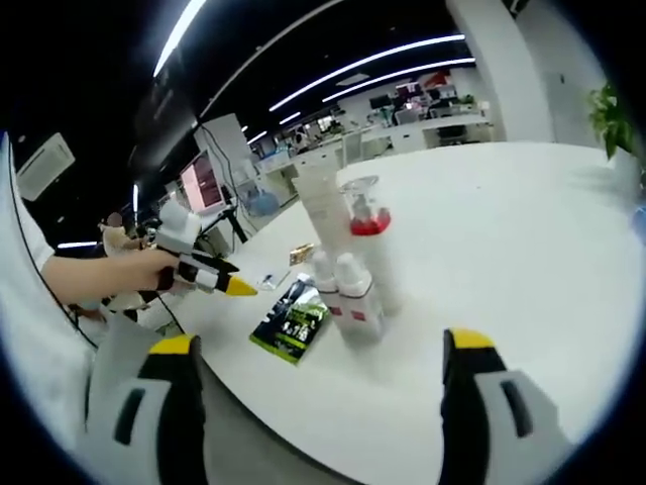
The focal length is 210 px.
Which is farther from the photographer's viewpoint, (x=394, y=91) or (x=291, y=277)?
(x=394, y=91)

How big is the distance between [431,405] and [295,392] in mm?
149

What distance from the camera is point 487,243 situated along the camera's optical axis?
0.867 ft

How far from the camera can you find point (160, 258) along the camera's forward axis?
9.90 inches

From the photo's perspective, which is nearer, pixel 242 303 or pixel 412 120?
pixel 242 303

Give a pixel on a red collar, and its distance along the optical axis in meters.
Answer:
(368, 217), 0.202 meters

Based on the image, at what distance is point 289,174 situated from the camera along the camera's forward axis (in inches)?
153.73

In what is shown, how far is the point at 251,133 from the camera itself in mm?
4860

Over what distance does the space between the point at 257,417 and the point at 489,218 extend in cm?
48.3

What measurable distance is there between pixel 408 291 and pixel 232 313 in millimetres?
327

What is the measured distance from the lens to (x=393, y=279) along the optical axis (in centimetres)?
22.2

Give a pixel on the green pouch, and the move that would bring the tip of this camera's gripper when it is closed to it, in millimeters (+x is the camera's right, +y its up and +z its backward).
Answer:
(292,318), offset (-55, -62, -176)

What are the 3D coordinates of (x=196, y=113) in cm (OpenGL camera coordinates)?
(-36.8, 37.6, -46.0)

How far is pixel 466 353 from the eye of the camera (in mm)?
68

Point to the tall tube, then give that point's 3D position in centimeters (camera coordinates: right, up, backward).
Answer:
[323, 207], at (0.3, 3.6, -22.7)

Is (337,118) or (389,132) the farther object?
(337,118)

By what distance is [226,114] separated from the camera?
4044mm

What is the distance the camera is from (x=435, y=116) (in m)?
2.705

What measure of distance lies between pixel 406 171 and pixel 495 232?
1.680 ft

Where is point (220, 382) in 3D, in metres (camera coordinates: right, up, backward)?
(-0.153, -0.216, -0.243)
